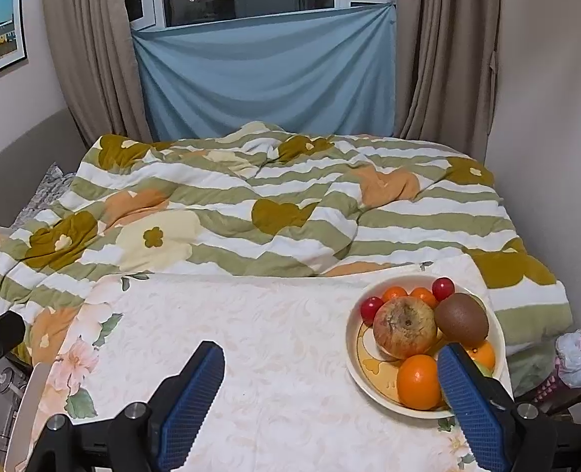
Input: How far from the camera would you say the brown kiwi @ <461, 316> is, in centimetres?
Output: Maybe 27.3 centimetres.
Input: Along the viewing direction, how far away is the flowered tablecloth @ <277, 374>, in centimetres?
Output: Depth: 33.8 centimetres.
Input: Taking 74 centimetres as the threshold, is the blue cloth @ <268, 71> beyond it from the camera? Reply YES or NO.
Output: YES
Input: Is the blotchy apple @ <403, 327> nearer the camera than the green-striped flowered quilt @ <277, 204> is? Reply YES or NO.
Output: YES
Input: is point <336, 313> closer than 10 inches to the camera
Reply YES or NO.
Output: NO
